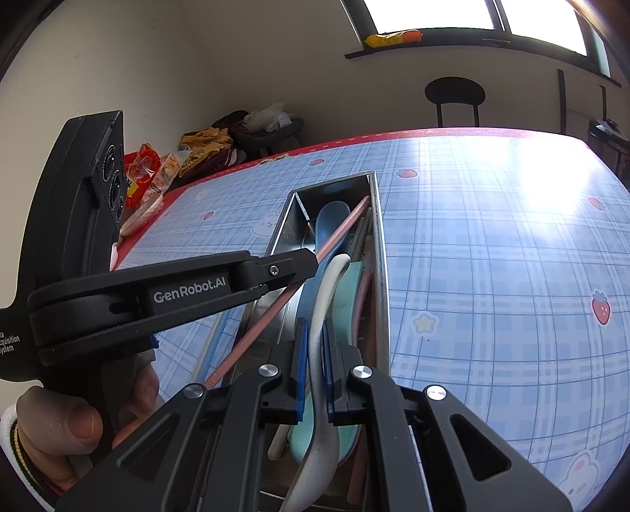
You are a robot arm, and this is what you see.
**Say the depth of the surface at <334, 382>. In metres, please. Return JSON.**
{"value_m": 0.08}

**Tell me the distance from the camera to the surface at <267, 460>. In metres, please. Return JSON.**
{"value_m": 0.12}

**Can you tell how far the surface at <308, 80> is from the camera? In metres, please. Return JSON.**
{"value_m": 0.93}

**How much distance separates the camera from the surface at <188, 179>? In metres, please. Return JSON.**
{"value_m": 0.82}

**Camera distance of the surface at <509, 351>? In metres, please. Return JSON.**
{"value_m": 0.11}

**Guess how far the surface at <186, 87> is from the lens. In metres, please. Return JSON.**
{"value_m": 0.90}

